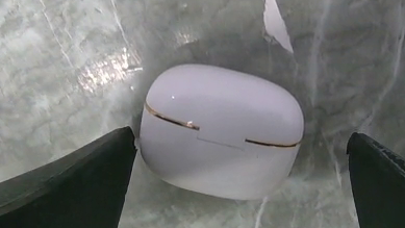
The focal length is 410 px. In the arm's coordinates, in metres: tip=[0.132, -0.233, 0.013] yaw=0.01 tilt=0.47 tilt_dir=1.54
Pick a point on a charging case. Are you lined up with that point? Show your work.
Charging case: pixel (222, 130)
Where the gripper would land: (240, 139)
Error right in the image: about -0.005 m
Error up in the image: about 0.013 m
Image right, in the arm's axes = (cos(yaw), sin(yaw)) = (cos(0.01), sin(0.01)) = (1.000, 0.010)
Image up, in the arm's axes = (-sin(yaw), cos(yaw)) = (-0.010, 1.000)
Move = error right * image right + error up * image up = -0.005 * (1.000, 0.010) + 0.013 * (-0.010, 1.000) = (-0.005, 0.013) m
New position = tip + move = (0.132, -0.233) + (-0.005, 0.013) = (0.127, -0.220) m
Length of the move = sqrt((-0.005)^2 + 0.013^2) = 0.014 m
Lined up (within 0.02 m)? 0.014 < 0.02, so yes
